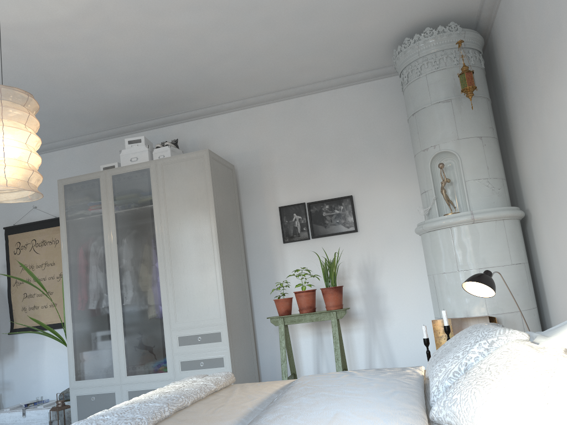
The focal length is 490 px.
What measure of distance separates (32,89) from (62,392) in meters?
2.69

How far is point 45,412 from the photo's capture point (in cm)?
445

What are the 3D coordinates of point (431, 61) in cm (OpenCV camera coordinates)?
(110, -118, 364)

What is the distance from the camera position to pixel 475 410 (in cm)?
113

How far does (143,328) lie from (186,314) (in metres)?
2.94

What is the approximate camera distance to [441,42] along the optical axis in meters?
3.62

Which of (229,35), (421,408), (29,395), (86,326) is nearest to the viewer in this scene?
(421,408)

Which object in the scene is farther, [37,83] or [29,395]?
[29,395]

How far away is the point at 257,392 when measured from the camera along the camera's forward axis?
207 cm

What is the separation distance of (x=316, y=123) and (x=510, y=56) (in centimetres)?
173

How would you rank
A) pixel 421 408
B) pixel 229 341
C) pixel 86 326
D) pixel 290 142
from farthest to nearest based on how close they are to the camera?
pixel 86 326 → pixel 290 142 → pixel 229 341 → pixel 421 408

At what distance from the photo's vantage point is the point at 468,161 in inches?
137

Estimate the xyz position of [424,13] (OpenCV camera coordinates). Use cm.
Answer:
(103, -151, 356)

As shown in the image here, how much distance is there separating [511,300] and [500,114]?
1553 millimetres

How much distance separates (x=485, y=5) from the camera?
11.5 ft

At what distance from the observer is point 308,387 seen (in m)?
1.70

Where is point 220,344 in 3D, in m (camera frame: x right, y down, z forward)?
(-0.48, 0.94, 3.77)

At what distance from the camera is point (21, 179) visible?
2400 mm

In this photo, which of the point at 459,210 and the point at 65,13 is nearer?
the point at 65,13

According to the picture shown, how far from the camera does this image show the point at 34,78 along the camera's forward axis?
3.79 meters

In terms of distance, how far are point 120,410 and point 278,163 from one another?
3161 millimetres

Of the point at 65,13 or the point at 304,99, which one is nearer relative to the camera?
the point at 65,13

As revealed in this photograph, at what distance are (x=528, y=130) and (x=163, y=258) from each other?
2.83 meters
